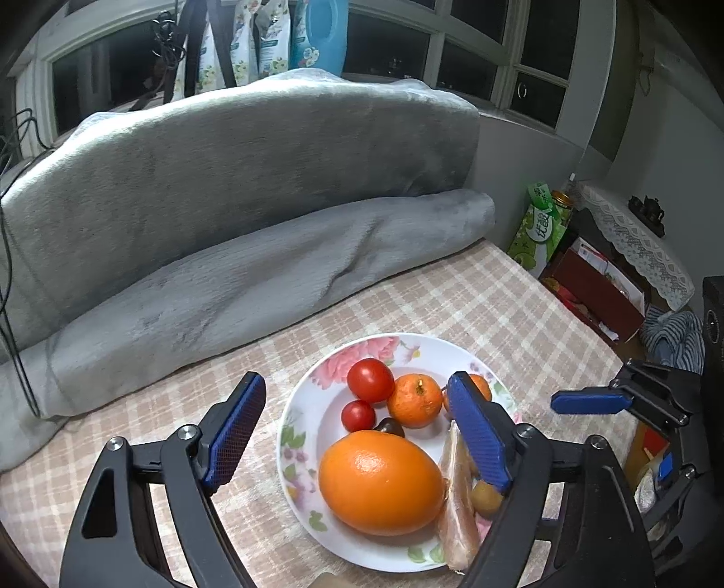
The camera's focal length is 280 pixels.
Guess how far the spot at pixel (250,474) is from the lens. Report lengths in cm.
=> 16.2 centimeters
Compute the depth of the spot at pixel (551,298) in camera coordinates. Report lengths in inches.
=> 12.5 inches
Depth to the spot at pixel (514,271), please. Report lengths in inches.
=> 13.8 inches
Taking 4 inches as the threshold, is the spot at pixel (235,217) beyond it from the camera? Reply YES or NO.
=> YES
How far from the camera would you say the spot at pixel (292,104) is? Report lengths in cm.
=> 17.5 centimeters
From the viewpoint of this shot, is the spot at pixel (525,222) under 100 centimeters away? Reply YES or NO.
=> YES
